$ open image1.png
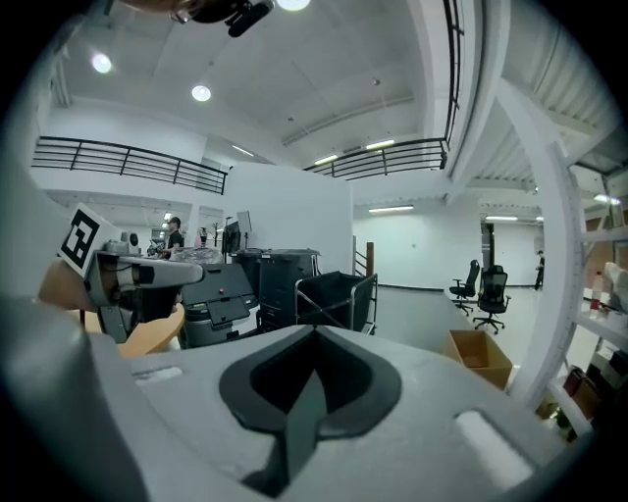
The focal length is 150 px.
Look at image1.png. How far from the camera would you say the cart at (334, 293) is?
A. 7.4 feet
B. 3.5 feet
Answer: B. 3.5 feet
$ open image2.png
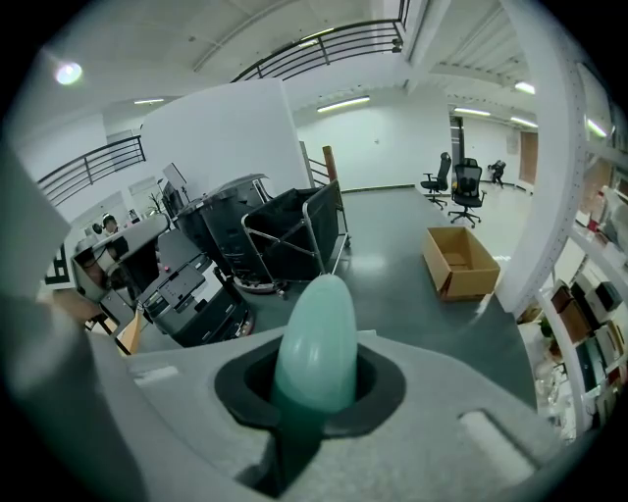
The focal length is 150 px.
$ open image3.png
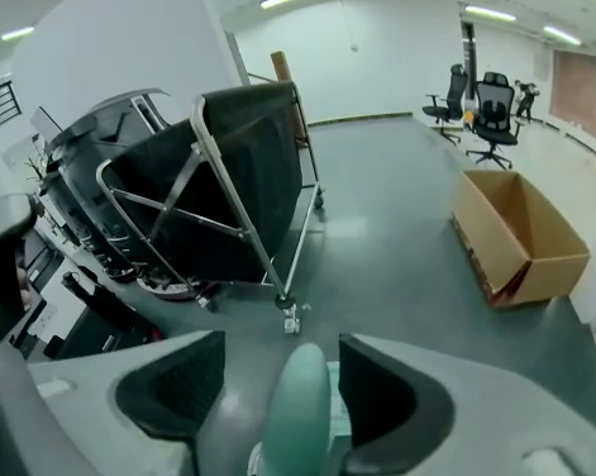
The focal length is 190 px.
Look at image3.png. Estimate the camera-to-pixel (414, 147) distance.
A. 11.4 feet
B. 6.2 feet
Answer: B. 6.2 feet
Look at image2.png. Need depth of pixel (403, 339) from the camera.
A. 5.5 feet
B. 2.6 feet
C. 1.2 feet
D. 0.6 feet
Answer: B. 2.6 feet
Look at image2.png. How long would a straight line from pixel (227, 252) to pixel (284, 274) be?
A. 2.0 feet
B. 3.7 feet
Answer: A. 2.0 feet
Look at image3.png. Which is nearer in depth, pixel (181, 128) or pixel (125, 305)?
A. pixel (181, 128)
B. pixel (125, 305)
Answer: A. pixel (181, 128)
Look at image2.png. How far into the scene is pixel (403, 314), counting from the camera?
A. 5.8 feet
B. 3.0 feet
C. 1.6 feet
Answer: B. 3.0 feet
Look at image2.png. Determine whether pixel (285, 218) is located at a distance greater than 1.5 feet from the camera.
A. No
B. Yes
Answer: B. Yes
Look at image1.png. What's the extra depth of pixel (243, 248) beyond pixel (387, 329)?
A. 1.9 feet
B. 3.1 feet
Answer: B. 3.1 feet
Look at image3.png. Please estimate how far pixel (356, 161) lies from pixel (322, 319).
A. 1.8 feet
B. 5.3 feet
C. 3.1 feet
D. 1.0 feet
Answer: B. 5.3 feet
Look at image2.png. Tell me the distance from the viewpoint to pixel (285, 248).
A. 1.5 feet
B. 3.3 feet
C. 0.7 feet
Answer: B. 3.3 feet
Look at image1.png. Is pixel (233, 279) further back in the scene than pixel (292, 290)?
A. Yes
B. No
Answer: B. No
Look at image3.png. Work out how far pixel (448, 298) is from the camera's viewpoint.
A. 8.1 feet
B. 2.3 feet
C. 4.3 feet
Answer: B. 2.3 feet
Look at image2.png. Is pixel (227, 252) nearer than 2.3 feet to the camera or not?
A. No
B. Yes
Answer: A. No
